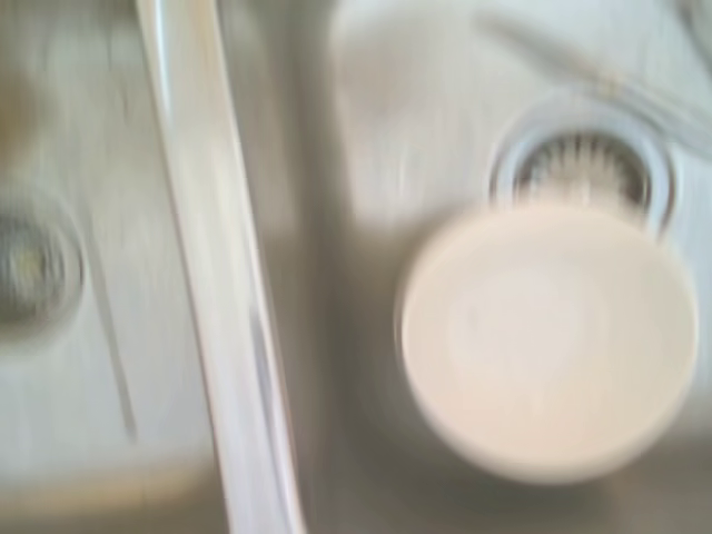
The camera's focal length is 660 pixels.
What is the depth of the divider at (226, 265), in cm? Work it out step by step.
Real span ~ 2.6 cm
Opposite edges: (187, 273), (259, 260)
Apparent span = sqrt((259 - 187)**2 + (273 - 260)**2) = 73 px
Distance from the camera = focal length * real span / apparent span = 660 * 2.6 / 73 = 23.5 cm
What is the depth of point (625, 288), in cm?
37.4
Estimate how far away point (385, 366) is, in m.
0.478
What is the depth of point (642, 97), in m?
0.454
